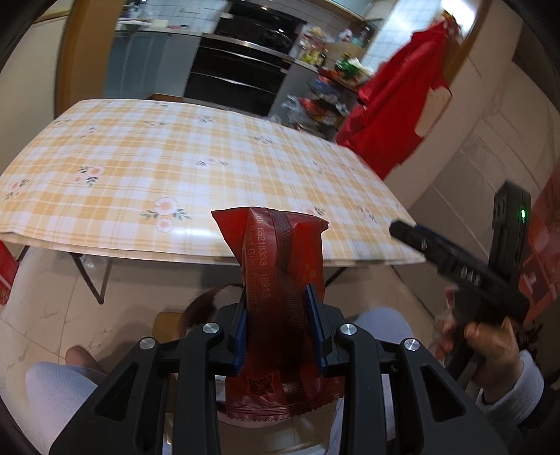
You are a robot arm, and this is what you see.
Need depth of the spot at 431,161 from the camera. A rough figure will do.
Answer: The z-distance from the camera to the spot at 431,161 is 36 inches.
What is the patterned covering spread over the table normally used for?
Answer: protecting and decorating the table
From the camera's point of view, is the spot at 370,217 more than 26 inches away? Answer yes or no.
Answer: no
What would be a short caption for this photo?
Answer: Gripper holding a crinkled item by a table
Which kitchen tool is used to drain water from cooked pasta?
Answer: a colander
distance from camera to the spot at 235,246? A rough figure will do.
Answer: The spot at 235,246 appears at a camera distance of 5 inches.
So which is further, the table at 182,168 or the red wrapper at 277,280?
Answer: Of the table at 182,168 and the red wrapper at 277,280, the one farther from the camera is the table.
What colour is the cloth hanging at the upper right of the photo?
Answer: red
